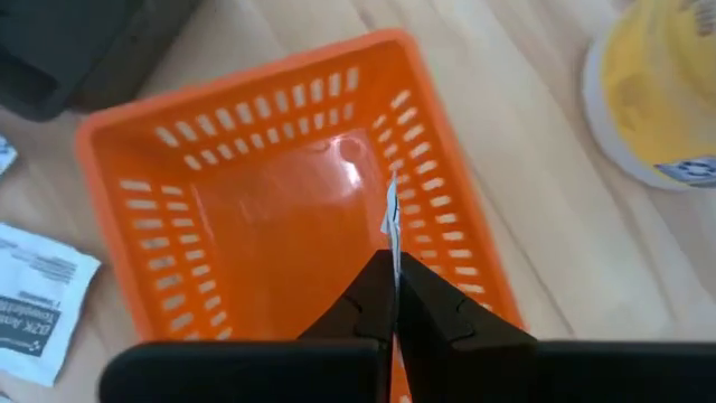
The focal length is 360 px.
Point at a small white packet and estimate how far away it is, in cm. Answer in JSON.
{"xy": [46, 270], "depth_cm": 15.2}
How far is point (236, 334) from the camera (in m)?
0.160
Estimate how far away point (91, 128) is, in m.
0.102
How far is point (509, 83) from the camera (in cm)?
19.0
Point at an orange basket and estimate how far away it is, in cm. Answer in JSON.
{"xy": [239, 166], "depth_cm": 16.5}
